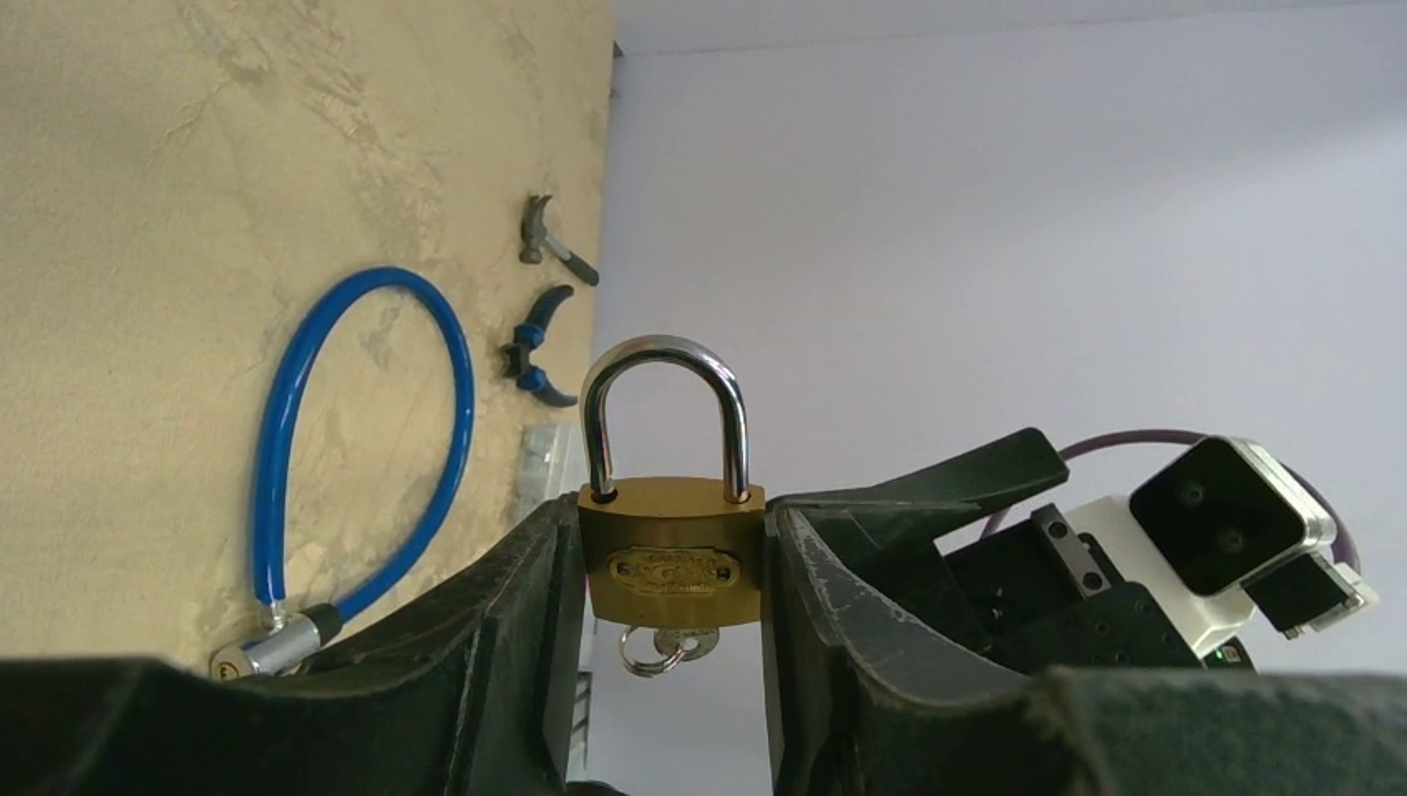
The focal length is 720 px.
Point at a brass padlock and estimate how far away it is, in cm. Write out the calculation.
Location: (671, 529)
Edges: (667, 627), (676, 338)
Size in the image = sqrt((676 - 667)^2 + (627 - 338)^2) = 289 px
True size ≈ 5.7 cm
Distance from the camera = focal length * true size / size in the image = 720 * 5.7 / 289 = 14.2 cm
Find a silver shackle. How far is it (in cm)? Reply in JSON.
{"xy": [681, 352], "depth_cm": 13.2}
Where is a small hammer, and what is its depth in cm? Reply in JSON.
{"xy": [540, 239], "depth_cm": 61.6}
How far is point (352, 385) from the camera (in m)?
0.404
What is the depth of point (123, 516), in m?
0.276
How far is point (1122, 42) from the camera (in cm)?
77.9
